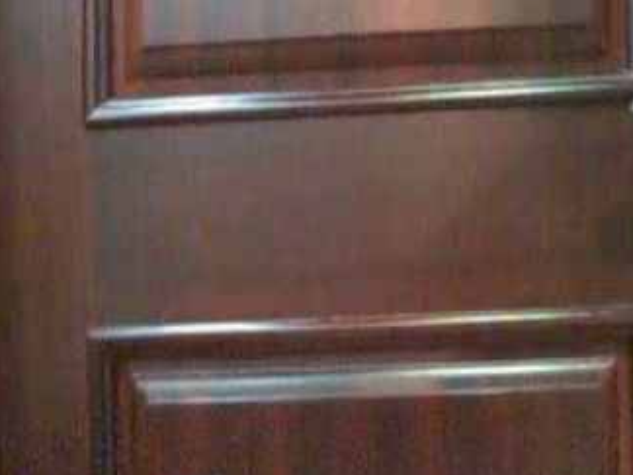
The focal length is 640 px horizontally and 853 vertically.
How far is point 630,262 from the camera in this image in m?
0.481

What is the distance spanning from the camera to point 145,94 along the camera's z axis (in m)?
0.515

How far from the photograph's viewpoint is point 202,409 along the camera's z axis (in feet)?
1.637

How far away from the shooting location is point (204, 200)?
507 millimetres

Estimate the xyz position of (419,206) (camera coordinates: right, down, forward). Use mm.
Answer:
(80, -18, 495)

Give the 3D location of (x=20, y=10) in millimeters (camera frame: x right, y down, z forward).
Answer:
(-237, -135, 526)

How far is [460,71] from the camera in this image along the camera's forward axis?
0.498 meters

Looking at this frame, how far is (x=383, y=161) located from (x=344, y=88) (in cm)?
5.3

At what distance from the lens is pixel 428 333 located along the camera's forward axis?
0.489m

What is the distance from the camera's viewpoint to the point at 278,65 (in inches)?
20.07

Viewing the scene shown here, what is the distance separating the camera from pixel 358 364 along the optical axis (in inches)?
19.37

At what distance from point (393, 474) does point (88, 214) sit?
28.5cm

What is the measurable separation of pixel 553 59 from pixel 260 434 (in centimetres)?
31.7

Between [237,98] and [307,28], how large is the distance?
0.069 meters

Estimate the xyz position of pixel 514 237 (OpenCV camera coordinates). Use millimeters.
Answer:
(154, 0, 488)

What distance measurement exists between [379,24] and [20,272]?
32.1 centimetres

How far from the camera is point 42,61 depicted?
0.522m

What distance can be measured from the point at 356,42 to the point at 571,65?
168mm
